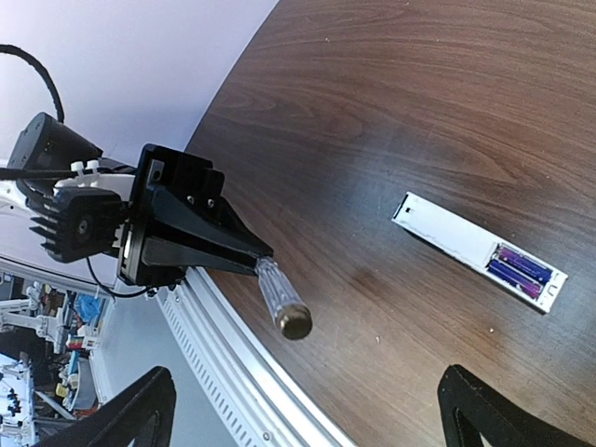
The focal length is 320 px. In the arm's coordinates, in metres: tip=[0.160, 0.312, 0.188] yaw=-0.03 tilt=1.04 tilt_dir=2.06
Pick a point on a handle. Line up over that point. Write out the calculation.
Handle: pixel (291, 314)
Spot straight below the gripper: (452, 360)
Gap right in the picture: about -0.013 m
Gap up in the picture: about 0.028 m
Picture right, in the arm's axes = (cos(yaw), sin(yaw)) = (cos(-0.03), sin(-0.03)) = (1.000, -0.030)
Picture up, in the arm's axes = (-sin(yaw), cos(yaw)) = (0.030, 1.000)
Move = gap right * picture right + gap up * picture up = -0.013 * (1.000, -0.030) + 0.028 * (0.030, 1.000) = (-0.012, 0.028) m
New position = tip + move = (0.160, 0.312) + (-0.012, 0.028) = (0.148, 0.340) m
Distance to move = sqrt((-0.012)^2 + 0.028^2) = 0.030 m
Lined up to begin with (within 0.02 m)? 0.030 >= 0.02, so no
